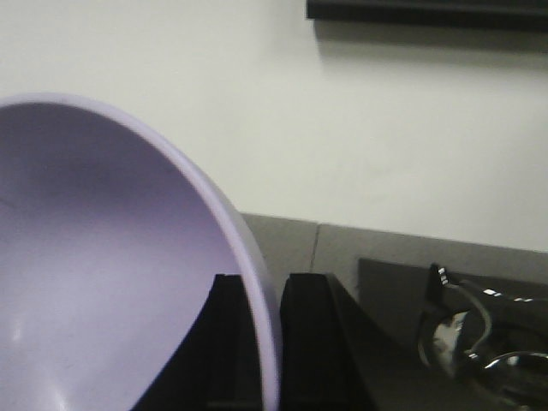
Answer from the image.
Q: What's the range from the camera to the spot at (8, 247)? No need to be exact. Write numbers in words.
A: Six inches.
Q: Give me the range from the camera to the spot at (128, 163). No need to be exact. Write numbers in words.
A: Five inches.
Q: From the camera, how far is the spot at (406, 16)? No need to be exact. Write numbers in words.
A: Twenty inches.
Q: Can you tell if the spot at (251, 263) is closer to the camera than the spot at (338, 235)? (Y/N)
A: Y.
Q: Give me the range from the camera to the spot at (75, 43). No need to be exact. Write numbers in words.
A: Twenty-six inches.
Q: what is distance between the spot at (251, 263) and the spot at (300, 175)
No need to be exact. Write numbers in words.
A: Twenty-three inches.
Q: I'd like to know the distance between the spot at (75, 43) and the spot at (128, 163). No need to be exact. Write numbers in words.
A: Twenty-four inches.
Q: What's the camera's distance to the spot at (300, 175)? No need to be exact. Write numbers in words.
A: Twenty-six inches.
